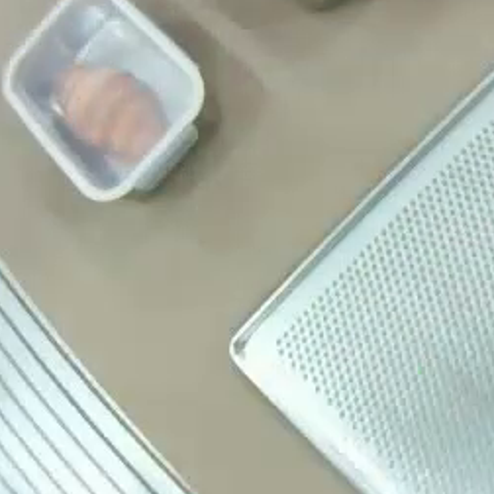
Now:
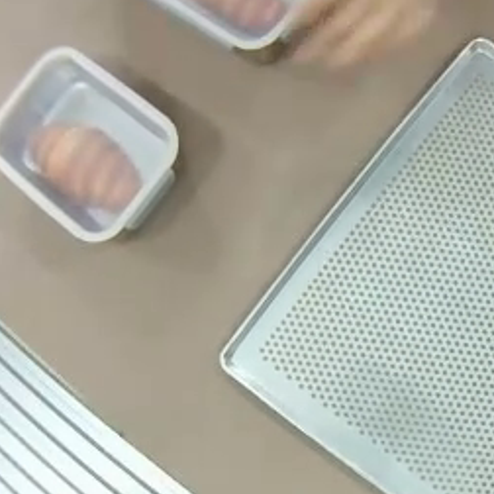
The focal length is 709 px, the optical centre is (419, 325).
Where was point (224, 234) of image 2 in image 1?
[253, 202]
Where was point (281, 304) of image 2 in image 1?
[307, 291]
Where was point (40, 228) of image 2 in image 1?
[60, 175]
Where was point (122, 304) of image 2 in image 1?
[135, 269]
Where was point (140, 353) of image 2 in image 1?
[147, 326]
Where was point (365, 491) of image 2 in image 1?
out of view
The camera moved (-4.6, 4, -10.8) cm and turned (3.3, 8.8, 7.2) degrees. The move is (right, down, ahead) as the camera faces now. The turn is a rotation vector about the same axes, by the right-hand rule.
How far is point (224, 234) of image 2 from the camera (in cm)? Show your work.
In image 1: (253, 202)
Lens distortion: too large to triangulate
Estimated depth ≈ 64.8 cm
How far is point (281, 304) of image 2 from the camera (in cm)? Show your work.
In image 1: (307, 291)
Lens distortion: small
Corrected for the turn = (307, 291) rotated by (-3.3, -8.8, -7.2) degrees = (191, 353)
Parallax in x = 191 − 281 = -90 px
Pixels from centre = 191 − 419 = -228 px
Depth = (focal length × move right − pixels from centre × move ahead) ÷ parallax = (709 × (-4.6) − (-228) × (-10.8)) ÷ (-90) = (-3261.4 − 2462.4) ÷ (-90) = -5723.8 ÷ (-90) = 63.6 cm
